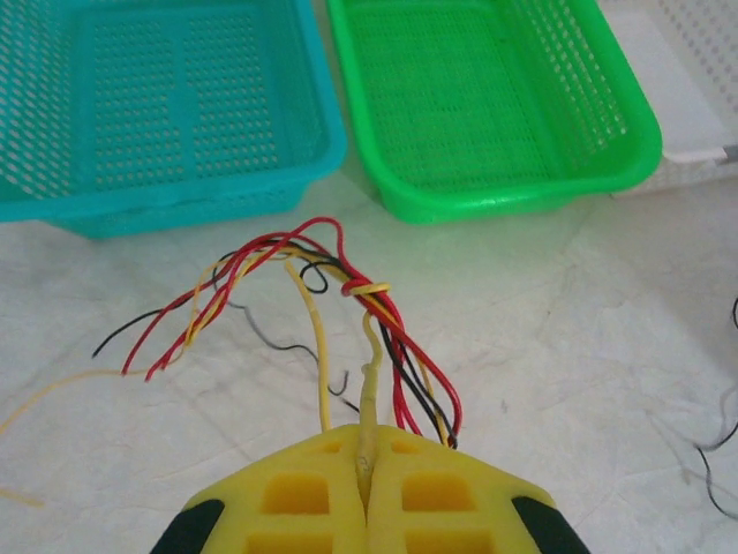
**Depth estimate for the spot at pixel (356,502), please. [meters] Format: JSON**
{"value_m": 0.063}

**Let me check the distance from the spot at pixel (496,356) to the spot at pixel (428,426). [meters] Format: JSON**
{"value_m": 0.087}

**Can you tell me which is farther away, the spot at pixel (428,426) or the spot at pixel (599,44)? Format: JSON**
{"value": "spot at pixel (599,44)"}

